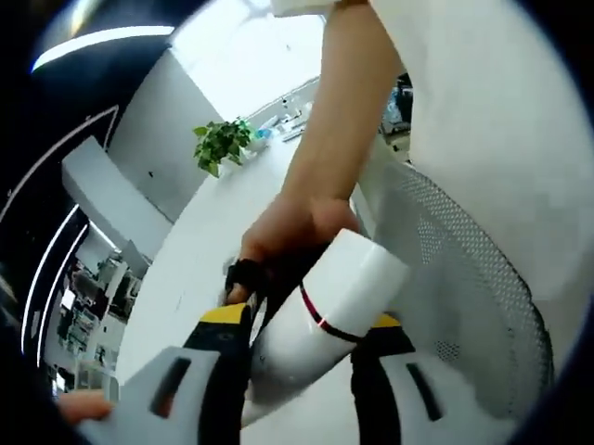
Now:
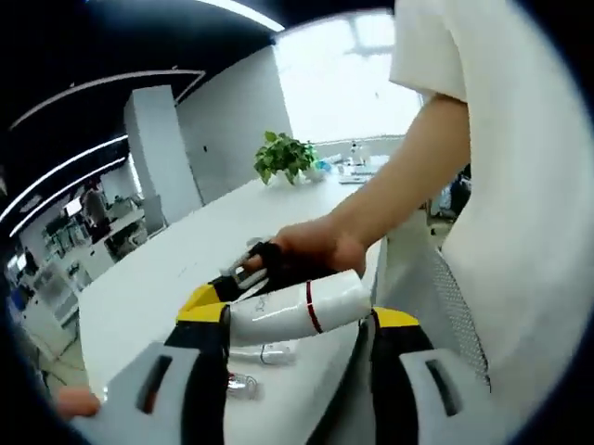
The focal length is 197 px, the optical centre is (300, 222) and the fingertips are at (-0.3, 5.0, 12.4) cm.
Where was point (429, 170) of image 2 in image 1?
[363, 88]
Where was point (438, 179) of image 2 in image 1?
[378, 95]
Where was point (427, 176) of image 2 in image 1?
[364, 95]
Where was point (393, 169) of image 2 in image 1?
[325, 104]
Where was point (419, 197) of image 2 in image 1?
[369, 123]
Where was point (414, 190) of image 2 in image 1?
[360, 116]
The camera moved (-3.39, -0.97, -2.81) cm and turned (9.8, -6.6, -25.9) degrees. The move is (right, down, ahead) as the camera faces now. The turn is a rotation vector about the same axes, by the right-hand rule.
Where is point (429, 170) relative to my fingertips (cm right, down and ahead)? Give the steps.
Match in image 1: (363, 88)
Lens distortion: too large to triangulate
Estimated depth ≈ 18.5 cm
Right of the camera ≈ 14.9 cm
Down from the camera ≈ -6.1 cm
From the fingertips = (right, down, depth) - fingertips = (14.9, -6.1, 18.5) - (-0.3, 5.0, 12.4) = (15.2, -11.1, 6.1) cm
If I closed now, would that point be between the fingertips? no
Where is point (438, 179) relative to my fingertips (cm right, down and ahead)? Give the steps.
Match in image 1: (378, 95)
Lens distortion: too large to triangulate
Estimated depth ≈ 18.8 cm
Right of the camera ≈ 16.5 cm
Down from the camera ≈ -5.2 cm
From the fingertips = (right, down, depth) - fingertips = (16.5, -5.2, 18.8) - (-0.3, 5.0, 12.4) = (16.8, -10.2, 6.4) cm
If I closed now, would that point be between the fingertips? no
